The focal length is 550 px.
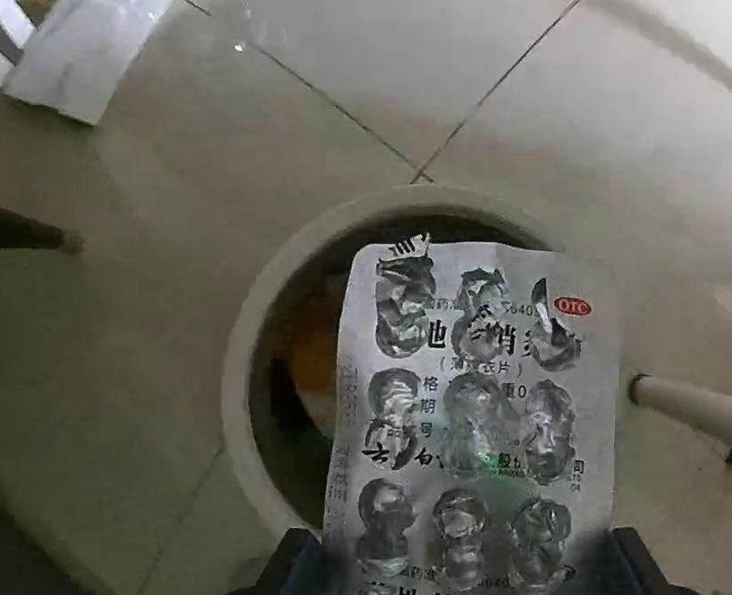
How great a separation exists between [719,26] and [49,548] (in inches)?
45.01

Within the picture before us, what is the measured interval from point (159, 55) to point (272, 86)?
13.2 cm

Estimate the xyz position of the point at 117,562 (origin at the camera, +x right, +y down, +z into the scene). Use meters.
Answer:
(-0.291, 0.275, 0.512)

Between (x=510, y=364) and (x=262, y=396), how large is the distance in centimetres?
23.6

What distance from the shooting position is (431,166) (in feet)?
1.881

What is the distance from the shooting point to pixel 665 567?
2.238 feet

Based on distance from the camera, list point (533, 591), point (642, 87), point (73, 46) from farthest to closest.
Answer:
point (642, 87), point (73, 46), point (533, 591)

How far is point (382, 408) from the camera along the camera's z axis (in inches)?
4.83

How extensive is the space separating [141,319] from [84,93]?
0.247 meters

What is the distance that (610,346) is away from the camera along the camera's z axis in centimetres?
11.7

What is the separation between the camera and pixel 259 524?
54.5cm

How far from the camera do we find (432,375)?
4.82 inches

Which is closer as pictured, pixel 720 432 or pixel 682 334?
pixel 720 432

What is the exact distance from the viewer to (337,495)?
0.388ft

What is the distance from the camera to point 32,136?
1.608 ft

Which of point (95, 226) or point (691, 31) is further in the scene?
point (691, 31)

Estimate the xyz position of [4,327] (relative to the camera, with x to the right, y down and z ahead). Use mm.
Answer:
(-388, 12, 490)

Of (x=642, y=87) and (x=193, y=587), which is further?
(x=642, y=87)

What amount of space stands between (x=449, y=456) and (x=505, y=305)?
3.7 centimetres

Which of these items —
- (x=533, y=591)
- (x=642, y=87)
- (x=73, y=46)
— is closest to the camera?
(x=533, y=591)

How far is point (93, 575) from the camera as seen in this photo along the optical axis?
50.5 cm

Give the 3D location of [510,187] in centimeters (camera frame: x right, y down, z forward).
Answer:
(15.6, -12.6, 58.8)

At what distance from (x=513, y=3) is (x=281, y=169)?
34.3cm
